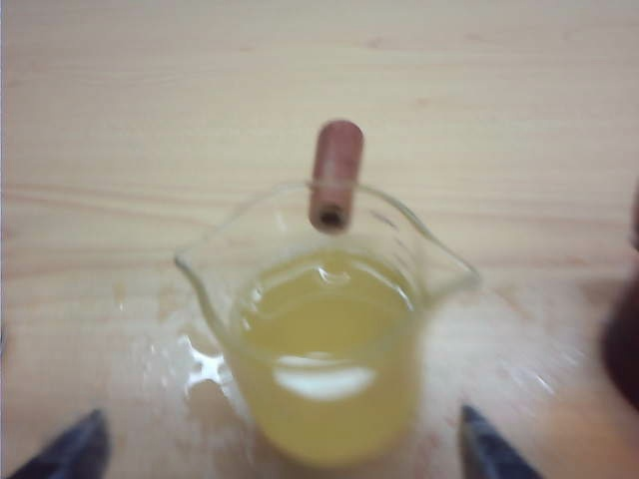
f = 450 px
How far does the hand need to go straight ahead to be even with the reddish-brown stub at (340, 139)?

The reddish-brown stub at (340, 139) is 92 millimeters ahead.

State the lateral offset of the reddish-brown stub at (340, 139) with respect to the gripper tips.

13 millimeters to the right, roughly.

